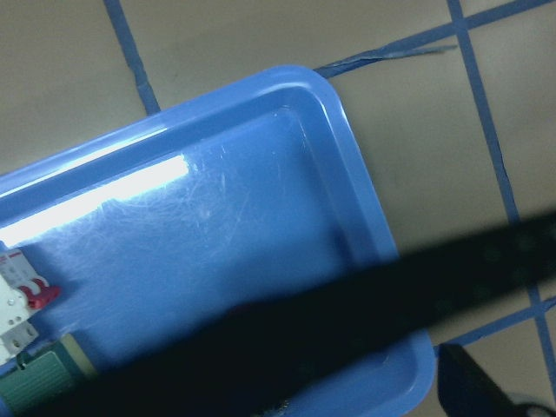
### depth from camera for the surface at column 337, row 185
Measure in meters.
0.294 meters from the camera.

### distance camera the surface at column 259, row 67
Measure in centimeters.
It's about 28.7 centimeters away.

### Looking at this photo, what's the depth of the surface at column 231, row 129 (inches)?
About 11.3 inches from the camera.

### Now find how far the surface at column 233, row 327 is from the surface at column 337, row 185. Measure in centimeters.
13.1 centimeters

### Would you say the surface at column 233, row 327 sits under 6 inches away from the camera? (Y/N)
N

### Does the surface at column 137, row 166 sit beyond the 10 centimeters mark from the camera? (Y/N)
Y

